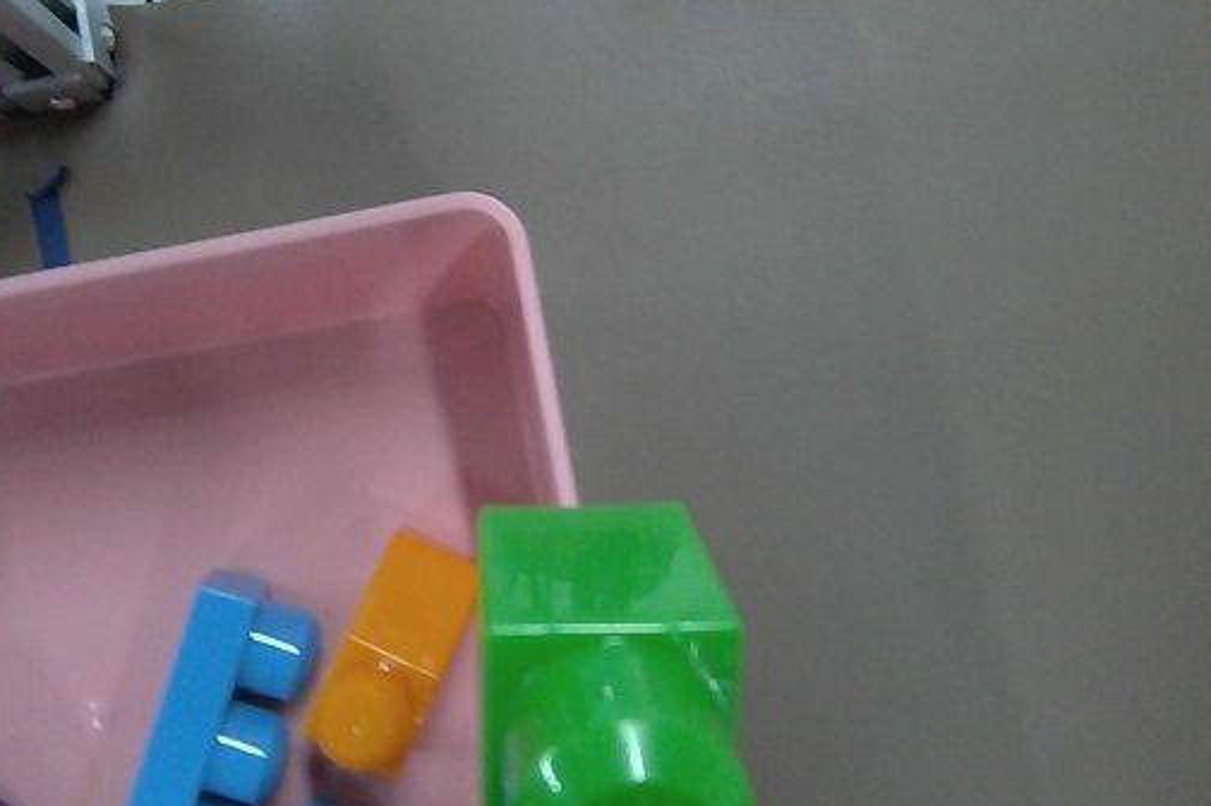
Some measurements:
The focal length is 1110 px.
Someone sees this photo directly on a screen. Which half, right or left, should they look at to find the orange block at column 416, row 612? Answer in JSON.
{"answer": "left"}
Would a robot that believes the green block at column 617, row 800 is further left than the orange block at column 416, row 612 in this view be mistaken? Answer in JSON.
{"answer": "yes"}
